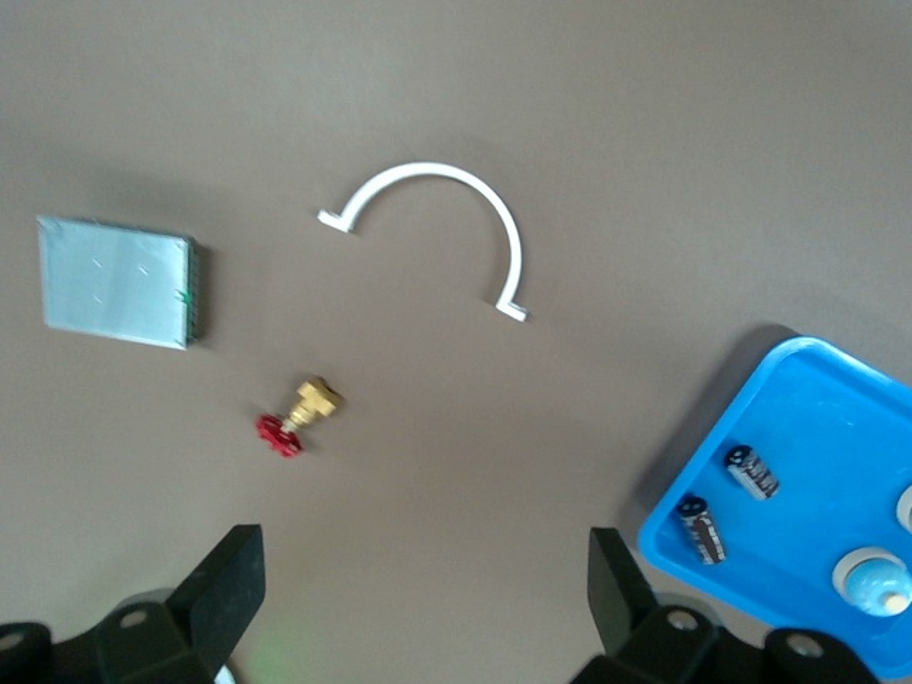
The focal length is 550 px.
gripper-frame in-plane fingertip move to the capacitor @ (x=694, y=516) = right 23.4 cm; down 13.0 cm
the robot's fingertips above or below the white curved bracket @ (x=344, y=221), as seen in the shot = below
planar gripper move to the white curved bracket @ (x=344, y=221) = left 9.0 cm; up 14.3 cm
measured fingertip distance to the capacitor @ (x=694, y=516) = 44.2 cm
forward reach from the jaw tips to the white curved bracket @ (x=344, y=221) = 32.1 cm
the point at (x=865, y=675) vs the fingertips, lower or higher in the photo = lower
